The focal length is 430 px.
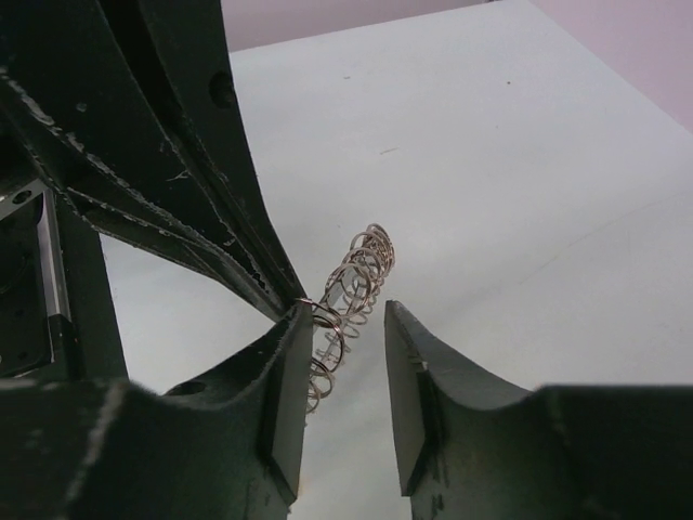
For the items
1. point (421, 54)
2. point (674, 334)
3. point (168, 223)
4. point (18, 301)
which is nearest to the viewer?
point (168, 223)

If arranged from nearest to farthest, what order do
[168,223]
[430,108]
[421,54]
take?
[168,223] → [430,108] → [421,54]

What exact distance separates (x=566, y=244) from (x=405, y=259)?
0.169 meters

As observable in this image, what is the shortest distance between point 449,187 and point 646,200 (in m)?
0.223

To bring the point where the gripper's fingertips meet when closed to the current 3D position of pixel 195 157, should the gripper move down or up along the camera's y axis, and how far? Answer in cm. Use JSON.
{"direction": "up", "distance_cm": 4.4}

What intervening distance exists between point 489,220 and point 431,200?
0.063 metres

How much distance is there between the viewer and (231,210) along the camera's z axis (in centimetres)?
12.4

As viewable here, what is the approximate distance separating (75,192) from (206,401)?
0.094m

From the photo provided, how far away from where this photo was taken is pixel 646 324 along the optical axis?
0.384m

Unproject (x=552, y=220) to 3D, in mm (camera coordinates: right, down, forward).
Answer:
(212, -44, 443)

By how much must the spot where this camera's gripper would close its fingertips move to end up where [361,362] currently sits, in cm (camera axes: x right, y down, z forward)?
(0.9, 6.5, 20.0)

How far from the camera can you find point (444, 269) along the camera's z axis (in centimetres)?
40.3

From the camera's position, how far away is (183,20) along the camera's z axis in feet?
0.300

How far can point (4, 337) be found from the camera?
335mm

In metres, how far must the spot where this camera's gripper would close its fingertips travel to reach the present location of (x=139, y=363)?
0.260

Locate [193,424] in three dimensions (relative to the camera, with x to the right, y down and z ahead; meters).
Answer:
(-0.017, 0.017, 0.045)

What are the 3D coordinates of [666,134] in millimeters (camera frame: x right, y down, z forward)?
(395, -160, 525)

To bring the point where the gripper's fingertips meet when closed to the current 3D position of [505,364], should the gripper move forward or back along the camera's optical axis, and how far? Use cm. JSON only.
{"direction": "forward", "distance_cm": 20.7}

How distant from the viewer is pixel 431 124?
1.677ft

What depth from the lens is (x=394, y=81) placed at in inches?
21.66

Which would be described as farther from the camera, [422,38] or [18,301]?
[422,38]

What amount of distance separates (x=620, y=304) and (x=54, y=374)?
1.610 ft

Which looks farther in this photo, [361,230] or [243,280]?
[361,230]

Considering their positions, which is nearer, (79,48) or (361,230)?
(79,48)

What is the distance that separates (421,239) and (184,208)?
0.328 metres

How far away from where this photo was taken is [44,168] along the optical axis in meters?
0.114

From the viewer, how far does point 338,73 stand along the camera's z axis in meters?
0.551
